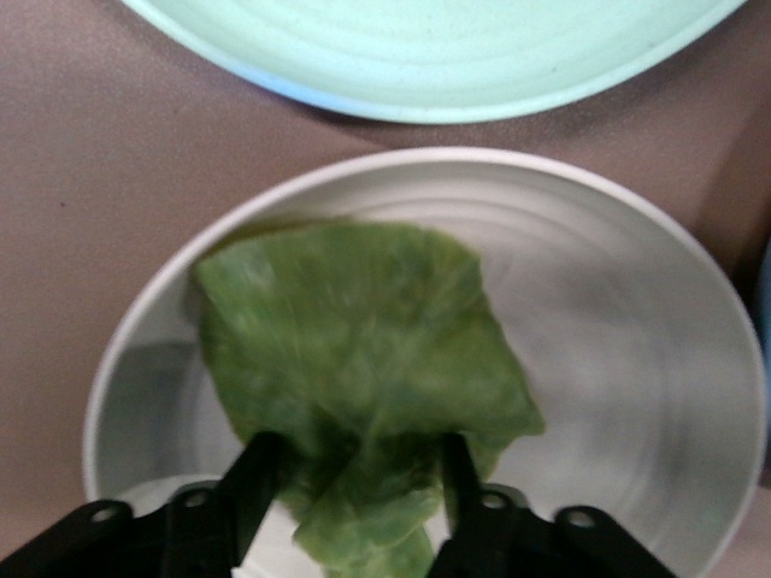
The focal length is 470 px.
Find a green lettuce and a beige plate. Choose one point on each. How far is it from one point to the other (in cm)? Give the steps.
Green lettuce: pixel (363, 326), depth ~ 12.5 cm
Beige plate: pixel (628, 313), depth ~ 13.9 cm
Offset across the image ~ 7.9 cm
Depth offset = 13.9 - 12.5 = 1.4 cm
Total distance = sqrt(offset across the image**2 + depth offset**2) = sqrt(7.9**2 + 1.4**2) = 8.0 cm
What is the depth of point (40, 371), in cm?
14.3
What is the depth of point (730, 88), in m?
0.128
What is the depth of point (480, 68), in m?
0.110
